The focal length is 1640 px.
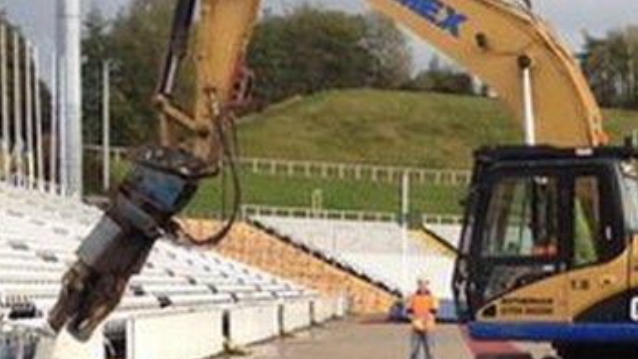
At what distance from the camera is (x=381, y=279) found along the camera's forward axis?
7646 cm

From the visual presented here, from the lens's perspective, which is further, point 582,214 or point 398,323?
point 398,323

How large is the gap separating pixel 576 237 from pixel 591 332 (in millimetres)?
1015

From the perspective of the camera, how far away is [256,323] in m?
41.0

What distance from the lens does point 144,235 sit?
56.4ft

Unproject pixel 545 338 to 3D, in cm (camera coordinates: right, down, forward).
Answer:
(240, 168, 1720)

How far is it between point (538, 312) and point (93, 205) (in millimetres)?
41315

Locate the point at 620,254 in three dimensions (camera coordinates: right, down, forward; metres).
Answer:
(3.18, 0.79, 17.12)

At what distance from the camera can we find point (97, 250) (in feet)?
57.2

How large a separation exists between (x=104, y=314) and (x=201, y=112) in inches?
98.7

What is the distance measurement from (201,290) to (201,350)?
9478 mm

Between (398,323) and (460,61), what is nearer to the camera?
(460,61)

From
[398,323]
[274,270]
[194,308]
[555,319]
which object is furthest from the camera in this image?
[274,270]

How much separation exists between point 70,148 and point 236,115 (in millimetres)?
37058

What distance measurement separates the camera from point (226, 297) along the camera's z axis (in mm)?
43516

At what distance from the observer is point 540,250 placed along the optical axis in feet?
56.6

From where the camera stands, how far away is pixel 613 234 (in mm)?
17186

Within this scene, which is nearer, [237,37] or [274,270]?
[237,37]

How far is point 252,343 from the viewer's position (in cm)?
3957

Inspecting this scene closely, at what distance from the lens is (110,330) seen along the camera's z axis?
2690 cm

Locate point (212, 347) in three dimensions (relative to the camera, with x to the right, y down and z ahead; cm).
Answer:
(-219, 344, 3376)

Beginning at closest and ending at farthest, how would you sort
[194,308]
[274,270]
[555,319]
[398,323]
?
1. [555,319]
2. [194,308]
3. [398,323]
4. [274,270]

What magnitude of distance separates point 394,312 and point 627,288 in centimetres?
4561
